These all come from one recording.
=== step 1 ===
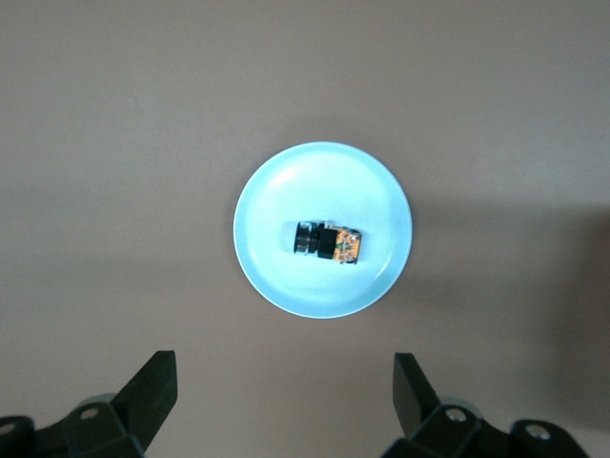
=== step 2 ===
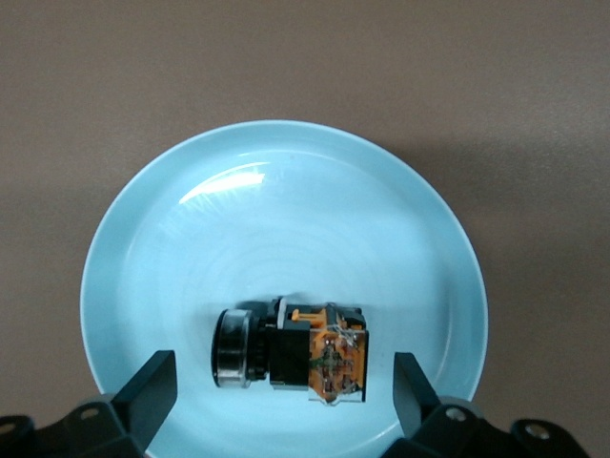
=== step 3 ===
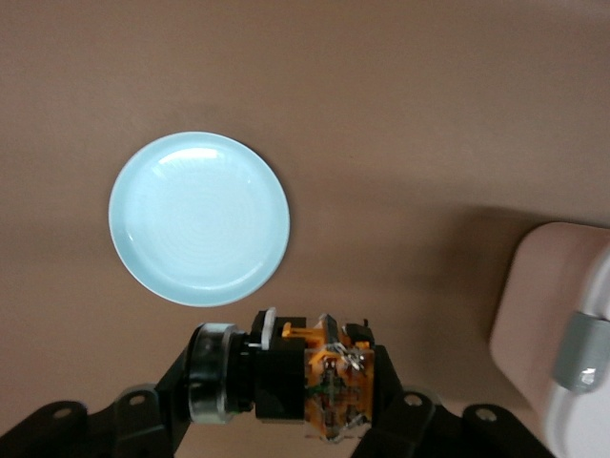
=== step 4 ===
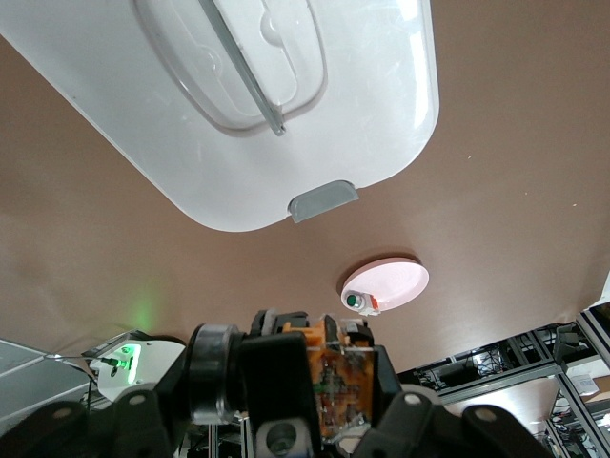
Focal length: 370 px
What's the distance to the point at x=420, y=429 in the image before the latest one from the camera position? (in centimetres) Around 9.7 cm
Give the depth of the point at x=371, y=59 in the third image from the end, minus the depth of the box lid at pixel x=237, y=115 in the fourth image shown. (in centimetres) -10.1 cm
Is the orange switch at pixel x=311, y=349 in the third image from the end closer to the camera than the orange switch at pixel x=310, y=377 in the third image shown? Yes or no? No
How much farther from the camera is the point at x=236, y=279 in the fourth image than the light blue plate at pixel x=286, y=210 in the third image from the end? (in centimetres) 50.9 cm
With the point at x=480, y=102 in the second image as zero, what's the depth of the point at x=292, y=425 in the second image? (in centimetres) Around 2.5 cm
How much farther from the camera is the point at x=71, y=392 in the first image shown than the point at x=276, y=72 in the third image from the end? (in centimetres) 28.1 cm
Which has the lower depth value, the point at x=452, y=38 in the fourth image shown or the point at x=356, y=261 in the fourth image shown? The point at x=452, y=38 in the fourth image shown
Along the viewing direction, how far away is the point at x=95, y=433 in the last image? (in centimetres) Around 10.3 cm
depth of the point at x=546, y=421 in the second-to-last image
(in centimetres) Around 32.3 cm
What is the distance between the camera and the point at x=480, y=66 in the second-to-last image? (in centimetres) Around 39.7 cm
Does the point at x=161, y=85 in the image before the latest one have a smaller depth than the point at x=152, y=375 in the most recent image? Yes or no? Yes
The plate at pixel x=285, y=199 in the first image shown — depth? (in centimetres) Around 39.3 cm
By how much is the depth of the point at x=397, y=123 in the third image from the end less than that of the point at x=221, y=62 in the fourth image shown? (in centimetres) 6.7 cm
